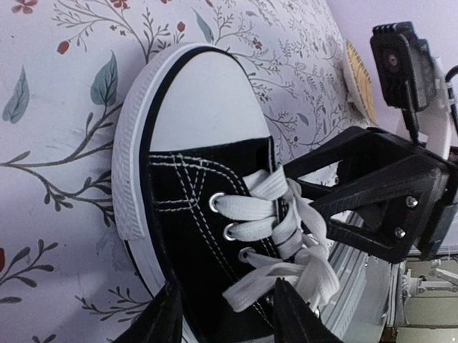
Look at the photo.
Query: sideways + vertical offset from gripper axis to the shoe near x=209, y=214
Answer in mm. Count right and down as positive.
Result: (-8, -28)
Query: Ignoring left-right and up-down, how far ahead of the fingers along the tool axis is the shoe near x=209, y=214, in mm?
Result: 18
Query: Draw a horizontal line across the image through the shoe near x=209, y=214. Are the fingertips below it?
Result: yes
